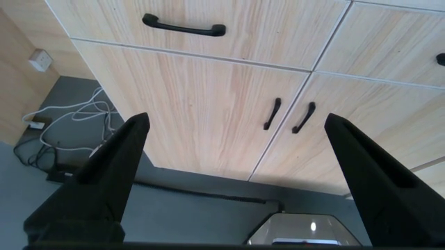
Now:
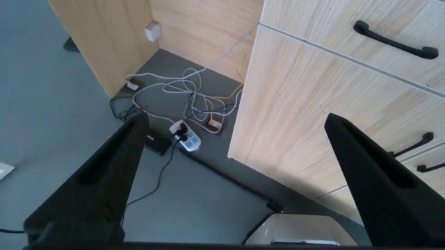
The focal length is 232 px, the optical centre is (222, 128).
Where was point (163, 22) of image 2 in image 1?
[46, 48]
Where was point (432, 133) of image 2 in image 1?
[279, 98]
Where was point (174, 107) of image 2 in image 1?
[90, 133]
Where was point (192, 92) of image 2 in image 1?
[105, 112]
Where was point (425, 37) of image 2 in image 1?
[207, 17]
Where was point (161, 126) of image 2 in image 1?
[79, 157]
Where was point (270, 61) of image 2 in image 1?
[111, 71]
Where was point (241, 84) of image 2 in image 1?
hidden
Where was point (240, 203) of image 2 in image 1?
[179, 208]
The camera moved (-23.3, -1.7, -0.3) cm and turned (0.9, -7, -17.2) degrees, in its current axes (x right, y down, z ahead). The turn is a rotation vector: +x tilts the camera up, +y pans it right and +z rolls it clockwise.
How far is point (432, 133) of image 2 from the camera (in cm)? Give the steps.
In image 1: (279, 98)
Lens distortion: small
Corrected for the turn = (279, 98) rotated by (-0.9, 7, 17.2) degrees = (316, 124)
Parallax in x = 316 - 432 = -116 px
Pixels from centre = 316 - 222 = 94 px
Depth = (focal length * move right - pixels from centre * move ahead) / parallax = (232 * (-23.3) - 94 * (-0.3)) / (-116) = (-5405.6 - (-28.2)) / (-116) = -5377.4 / (-116) = 46.4 cm
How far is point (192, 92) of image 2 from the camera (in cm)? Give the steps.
In image 1: (105, 112)
Lens distortion: small
Corrected for the turn = (105, 112) rotated by (-0.9, 7, 17.2) degrees = (147, 88)
Parallax in x = 147 - 192 = -45 px
Pixels from centre = 147 - 222 = -75 px
Depth = (focal length * move right - pixels from centre * move ahead) / parallax = (232 * (-23.3) - (-75) * (-0.3)) / (-45) = (-5405.6 - 22.5) / (-45) = -5428.1 / (-45) = 120.6 cm
